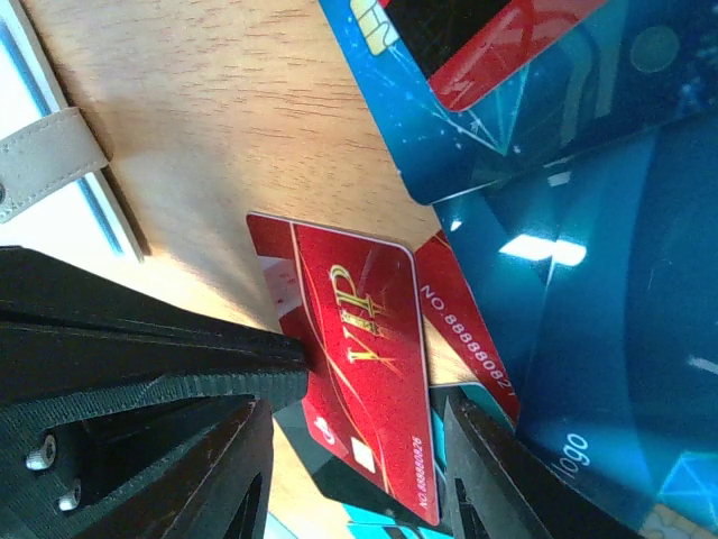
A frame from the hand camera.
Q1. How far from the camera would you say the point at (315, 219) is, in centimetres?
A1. 9.8 centimetres

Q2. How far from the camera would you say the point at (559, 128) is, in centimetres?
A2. 5.1 centimetres

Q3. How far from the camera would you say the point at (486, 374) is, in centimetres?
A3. 8.5 centimetres

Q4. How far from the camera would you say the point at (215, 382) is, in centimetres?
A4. 10.7 centimetres

